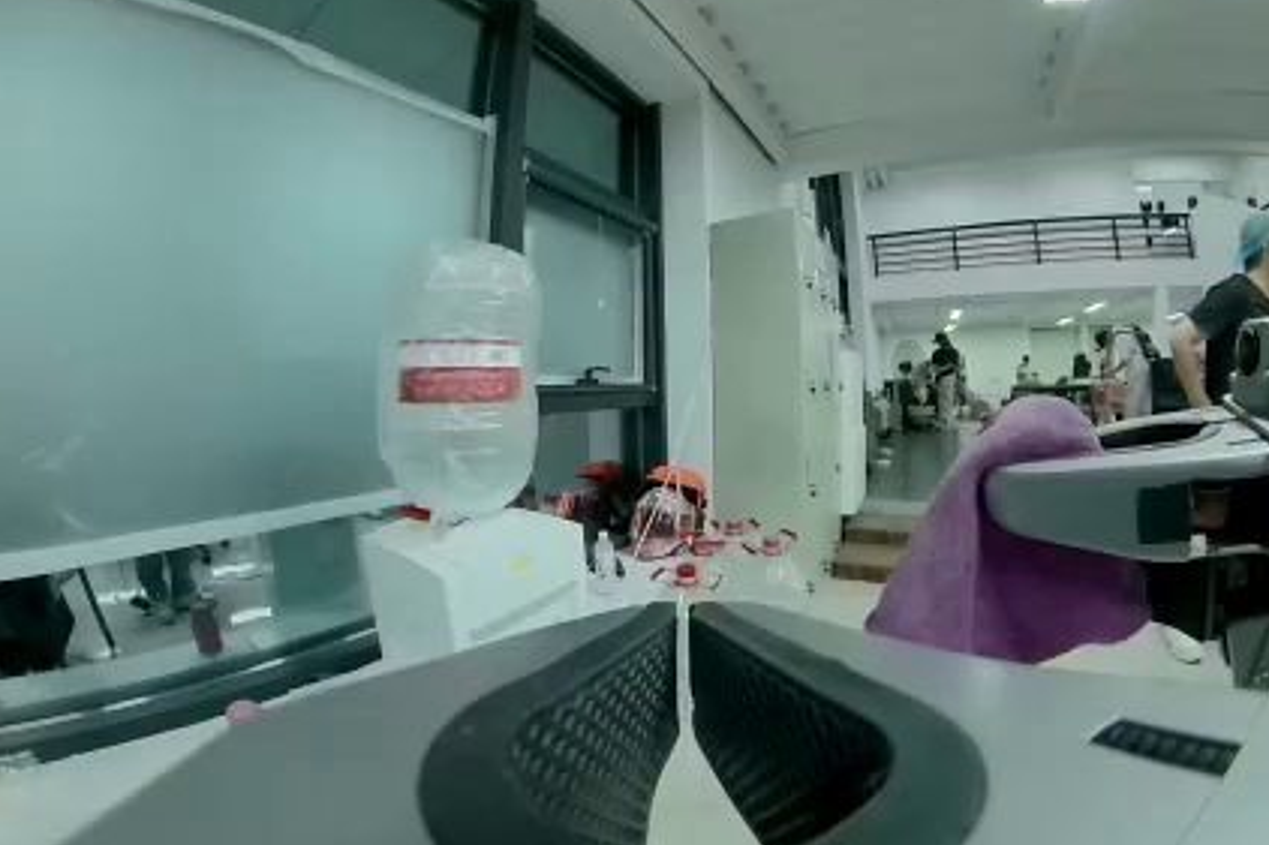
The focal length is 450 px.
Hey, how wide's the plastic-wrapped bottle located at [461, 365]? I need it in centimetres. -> 24.4 cm
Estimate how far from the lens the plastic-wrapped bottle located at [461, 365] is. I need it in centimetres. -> 64.5 cm
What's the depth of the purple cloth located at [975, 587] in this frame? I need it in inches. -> 5.7 in
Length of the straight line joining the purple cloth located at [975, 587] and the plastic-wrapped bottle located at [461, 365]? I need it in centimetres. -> 67.1 cm
